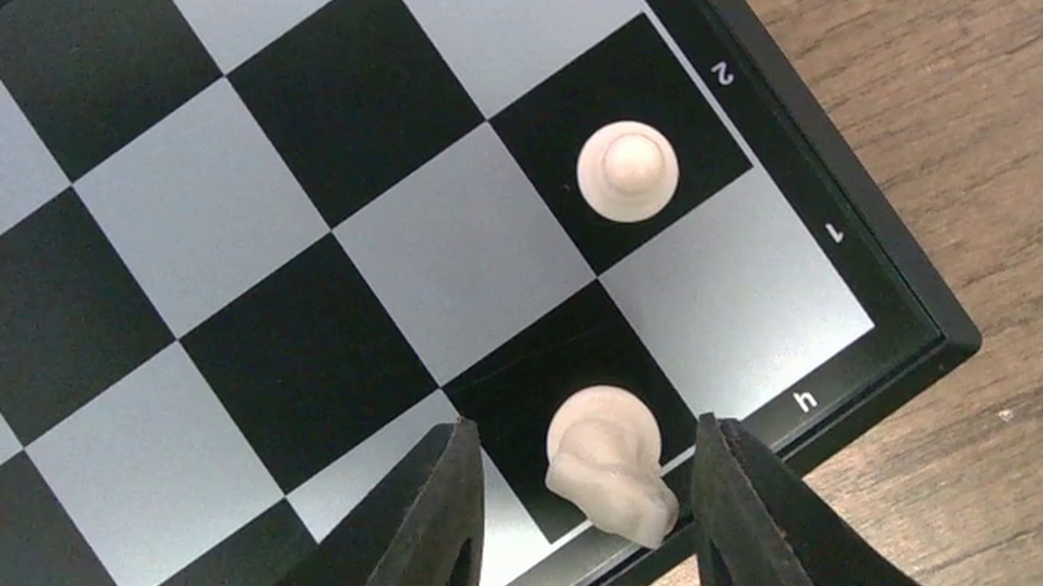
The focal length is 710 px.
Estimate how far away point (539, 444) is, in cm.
11.7
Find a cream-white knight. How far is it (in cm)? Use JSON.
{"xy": [611, 465], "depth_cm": 9.5}
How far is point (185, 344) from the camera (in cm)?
11.7
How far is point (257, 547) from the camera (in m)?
0.117
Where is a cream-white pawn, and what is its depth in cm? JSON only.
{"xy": [624, 167], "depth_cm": 9.4}
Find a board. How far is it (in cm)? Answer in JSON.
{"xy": [272, 127], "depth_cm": 11.8}
